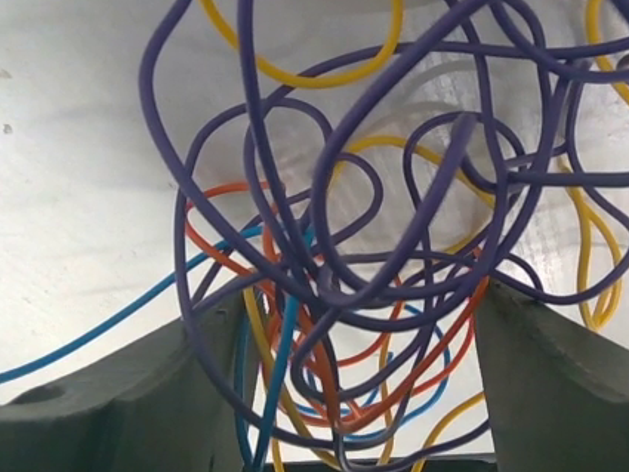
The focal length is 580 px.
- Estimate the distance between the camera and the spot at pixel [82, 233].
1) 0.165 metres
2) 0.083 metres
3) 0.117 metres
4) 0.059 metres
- 1)
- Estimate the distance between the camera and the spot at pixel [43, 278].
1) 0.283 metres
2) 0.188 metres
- 2)
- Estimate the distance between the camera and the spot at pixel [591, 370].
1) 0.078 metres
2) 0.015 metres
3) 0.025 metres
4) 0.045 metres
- 1)
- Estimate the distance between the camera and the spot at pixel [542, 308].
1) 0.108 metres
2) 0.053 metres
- 1)
